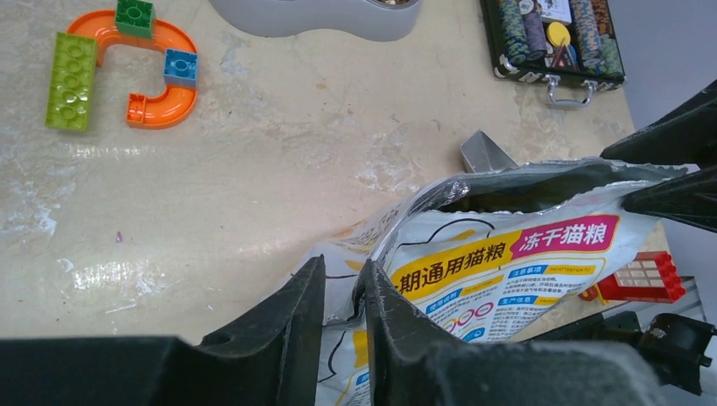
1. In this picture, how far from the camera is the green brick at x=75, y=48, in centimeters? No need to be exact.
36 centimeters
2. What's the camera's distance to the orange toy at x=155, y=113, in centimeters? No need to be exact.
39 centimeters
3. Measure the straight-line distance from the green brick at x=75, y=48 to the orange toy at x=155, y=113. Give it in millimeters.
92 millimeters
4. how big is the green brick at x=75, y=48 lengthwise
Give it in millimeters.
95 millimeters
